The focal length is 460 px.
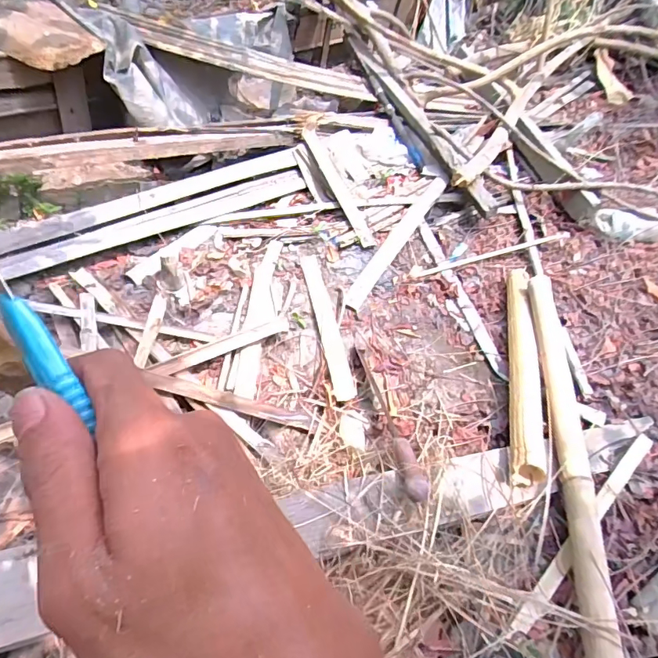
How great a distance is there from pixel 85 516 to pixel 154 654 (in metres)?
0.038

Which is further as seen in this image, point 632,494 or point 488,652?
point 632,494

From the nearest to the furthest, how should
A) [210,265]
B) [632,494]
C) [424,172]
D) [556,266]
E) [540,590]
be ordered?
[540,590]
[632,494]
[210,265]
[556,266]
[424,172]

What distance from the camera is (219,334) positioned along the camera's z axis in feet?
3.322

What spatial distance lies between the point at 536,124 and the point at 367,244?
109.7cm

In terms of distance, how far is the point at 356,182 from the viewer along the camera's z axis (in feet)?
4.686

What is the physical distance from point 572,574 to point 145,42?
1596 mm

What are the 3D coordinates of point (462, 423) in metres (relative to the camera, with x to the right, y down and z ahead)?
(0.265, 0.187, 0.918)

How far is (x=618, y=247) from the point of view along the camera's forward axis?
4.589ft

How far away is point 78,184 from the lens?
1.313 metres

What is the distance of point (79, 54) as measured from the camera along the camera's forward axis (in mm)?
1171

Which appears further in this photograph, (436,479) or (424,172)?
(424,172)

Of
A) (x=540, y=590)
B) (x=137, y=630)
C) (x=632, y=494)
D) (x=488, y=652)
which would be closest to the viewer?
(x=137, y=630)

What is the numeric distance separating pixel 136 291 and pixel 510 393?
0.862 metres

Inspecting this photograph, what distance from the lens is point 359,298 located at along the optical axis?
3.686ft

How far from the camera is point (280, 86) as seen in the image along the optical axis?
176.9cm

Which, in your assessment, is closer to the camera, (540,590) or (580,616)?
(580,616)

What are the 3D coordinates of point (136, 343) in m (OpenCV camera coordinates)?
(-0.391, 0.029, 0.940)

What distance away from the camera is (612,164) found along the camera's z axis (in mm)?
1781

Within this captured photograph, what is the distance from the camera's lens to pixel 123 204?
4.038 ft

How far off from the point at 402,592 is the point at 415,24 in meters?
2.524

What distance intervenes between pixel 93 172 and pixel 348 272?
2.694ft

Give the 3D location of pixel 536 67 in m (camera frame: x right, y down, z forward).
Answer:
(0.787, -0.993, 1.757)
